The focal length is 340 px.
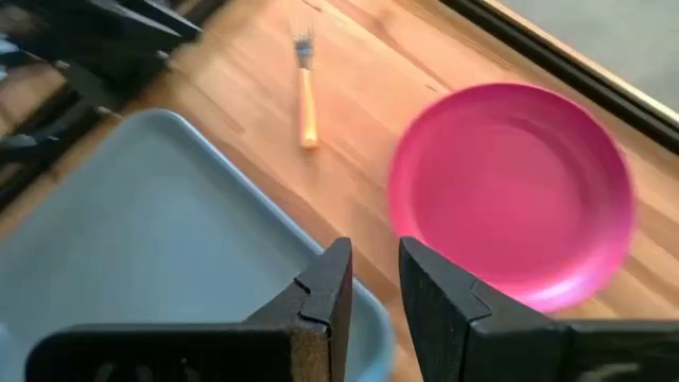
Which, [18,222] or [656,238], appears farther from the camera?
[18,222]

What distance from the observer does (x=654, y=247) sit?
36.2 centimetres

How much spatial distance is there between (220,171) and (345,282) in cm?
39.7

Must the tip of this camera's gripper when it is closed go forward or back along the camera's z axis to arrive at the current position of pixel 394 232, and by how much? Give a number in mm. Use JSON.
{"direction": "forward", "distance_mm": 289}

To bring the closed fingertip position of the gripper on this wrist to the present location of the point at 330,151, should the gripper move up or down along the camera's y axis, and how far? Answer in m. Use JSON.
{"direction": "up", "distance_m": 0.069}

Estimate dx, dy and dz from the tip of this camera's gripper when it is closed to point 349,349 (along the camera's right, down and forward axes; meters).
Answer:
(-0.007, 0.153, 0.263)

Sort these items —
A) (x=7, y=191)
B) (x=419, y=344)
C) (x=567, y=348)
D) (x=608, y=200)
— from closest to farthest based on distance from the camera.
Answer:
(x=567, y=348) < (x=419, y=344) < (x=608, y=200) < (x=7, y=191)

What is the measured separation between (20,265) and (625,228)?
2.324ft

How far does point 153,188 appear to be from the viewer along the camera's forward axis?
1.458 feet

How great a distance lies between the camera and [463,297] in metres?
0.07

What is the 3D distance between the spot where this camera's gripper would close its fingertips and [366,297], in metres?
0.27

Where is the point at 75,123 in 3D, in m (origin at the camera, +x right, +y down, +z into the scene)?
(-0.365, -0.092, 0.459)

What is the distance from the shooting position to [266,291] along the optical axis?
0.40 meters

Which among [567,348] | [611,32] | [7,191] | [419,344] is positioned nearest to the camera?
[567,348]

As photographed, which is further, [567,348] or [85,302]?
[85,302]

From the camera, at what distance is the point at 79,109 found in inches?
18.16

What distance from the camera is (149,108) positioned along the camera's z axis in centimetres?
47.6

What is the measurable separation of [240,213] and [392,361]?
0.24 metres

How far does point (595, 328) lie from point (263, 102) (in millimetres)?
463

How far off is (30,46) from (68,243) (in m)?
0.24

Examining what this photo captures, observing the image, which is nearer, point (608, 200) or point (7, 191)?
point (608, 200)

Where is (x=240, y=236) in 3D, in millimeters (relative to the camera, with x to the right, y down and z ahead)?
(-128, 54, 416)

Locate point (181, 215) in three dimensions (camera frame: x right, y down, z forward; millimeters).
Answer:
(-207, 31, 431)

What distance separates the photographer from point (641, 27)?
1316mm

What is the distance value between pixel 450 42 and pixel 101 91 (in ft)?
1.54

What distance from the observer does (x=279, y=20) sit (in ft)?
1.60

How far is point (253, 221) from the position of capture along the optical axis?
1.372ft
